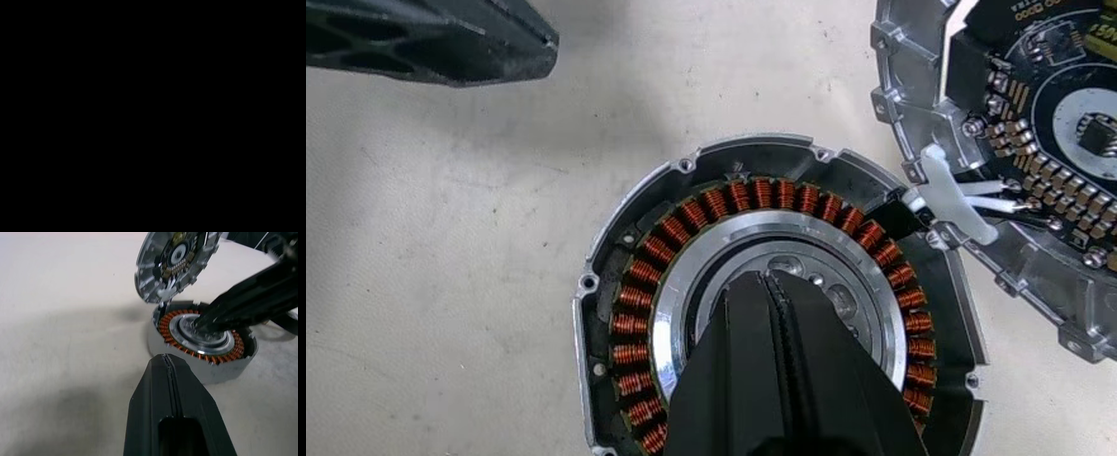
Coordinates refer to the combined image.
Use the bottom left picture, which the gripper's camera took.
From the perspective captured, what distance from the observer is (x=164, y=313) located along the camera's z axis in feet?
0.60

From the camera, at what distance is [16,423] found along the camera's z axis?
10.4cm

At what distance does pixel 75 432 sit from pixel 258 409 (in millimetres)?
128

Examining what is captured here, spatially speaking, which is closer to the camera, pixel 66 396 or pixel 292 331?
pixel 66 396

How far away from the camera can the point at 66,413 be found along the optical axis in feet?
0.37

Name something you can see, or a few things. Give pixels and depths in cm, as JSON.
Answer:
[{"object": "lid", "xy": [180, 262], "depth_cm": 15.8}]

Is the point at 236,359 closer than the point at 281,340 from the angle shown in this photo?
Yes

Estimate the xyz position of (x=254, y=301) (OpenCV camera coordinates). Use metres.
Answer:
(0.071, -0.030, 0.122)

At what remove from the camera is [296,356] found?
19.5cm

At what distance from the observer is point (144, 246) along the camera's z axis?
0.11 metres

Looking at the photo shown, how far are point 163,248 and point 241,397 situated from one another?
127 mm

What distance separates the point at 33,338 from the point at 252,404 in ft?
0.61

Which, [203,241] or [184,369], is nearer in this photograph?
[184,369]

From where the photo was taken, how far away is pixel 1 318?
17.1cm

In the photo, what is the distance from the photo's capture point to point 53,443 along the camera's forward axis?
0.10m

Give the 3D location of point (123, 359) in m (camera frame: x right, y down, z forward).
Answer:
(-0.021, 0.013, 0.153)

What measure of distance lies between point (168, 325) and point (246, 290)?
67 mm

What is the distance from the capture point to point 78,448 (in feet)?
0.33
